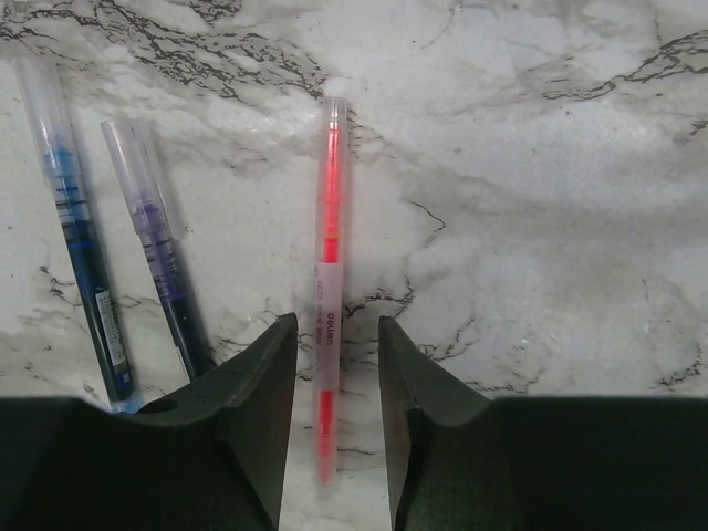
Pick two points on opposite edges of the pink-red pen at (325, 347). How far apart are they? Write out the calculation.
Physical span ≈ 15.1 cm
Edges: (321, 483), (334, 98)
Span in pixels = √((334 - 321)² + (483 - 98)²) = 385 px
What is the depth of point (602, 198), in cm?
14.1
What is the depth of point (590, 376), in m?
0.156
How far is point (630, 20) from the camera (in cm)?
12.9
